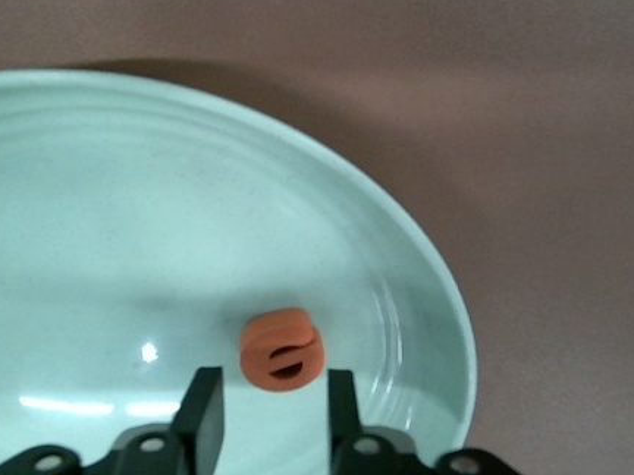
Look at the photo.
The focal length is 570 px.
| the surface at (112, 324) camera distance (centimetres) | 16.9 |
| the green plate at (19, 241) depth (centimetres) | 15.2 |
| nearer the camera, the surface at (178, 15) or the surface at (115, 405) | surface at (178, 15) |
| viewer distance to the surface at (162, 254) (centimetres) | 15.7 |
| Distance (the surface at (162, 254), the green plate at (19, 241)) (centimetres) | 3.8 |
